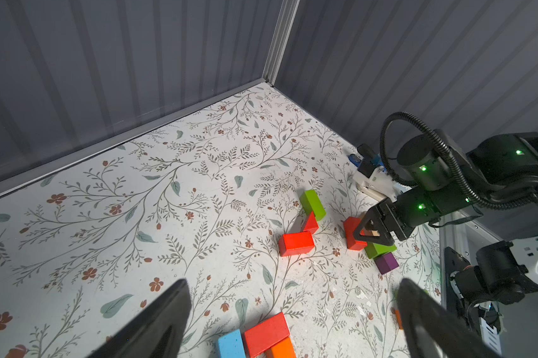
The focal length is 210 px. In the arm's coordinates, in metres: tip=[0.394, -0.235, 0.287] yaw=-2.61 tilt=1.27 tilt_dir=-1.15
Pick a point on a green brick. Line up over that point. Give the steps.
Green brick: pixel (310, 201)
Where the gripper would land: (223, 356)
Gap right in the picture ≈ 0.124 m
Gap up in the picture ≈ 0.241 m
Picture right, in the arm's axes = (cos(yaw), sin(yaw)) = (cos(-2.61), sin(-2.61)) = (-0.862, -0.507)
Picture up, in the arm's axes = (-sin(yaw), cos(yaw)) = (0.507, -0.862)
Move = gap right × picture right + gap up × picture up = 0.124 × (-0.862, -0.507) + 0.241 × (0.507, -0.862) = (0.015, -0.271) m
New position = tip + move = (0.394, -0.235) + (0.015, -0.271) = (0.409, -0.506) m
Distance to move = √(0.015² + (-0.271)²) = 0.271 m
Lined up before the move (within 0.02 m)? 0.271 ≥ 0.02, so no
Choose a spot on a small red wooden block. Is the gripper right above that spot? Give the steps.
Small red wooden block: pixel (354, 245)
Where the gripper would land: (223, 356)
Gap right in the picture ≈ 0.227 m
Gap up in the picture ≈ 0.174 m
Picture right, in the arm's axes = (cos(yaw), sin(yaw)) = (cos(-2.61), sin(-2.61)) = (-0.862, -0.507)
Picture up, in the arm's axes = (-sin(yaw), cos(yaw)) = (0.507, -0.862)
Move = gap right × picture right + gap up × picture up = 0.227 × (-0.862, -0.507) + 0.174 × (0.507, -0.862) = (-0.107, -0.265) m
New position = tip + move = (0.394, -0.235) + (-0.107, -0.265) = (0.287, -0.500) m
Distance to move = √((-0.107)² + (-0.265)²) = 0.286 m
Lined up (within 0.02 m)? 0.286 ≥ 0.02, so no
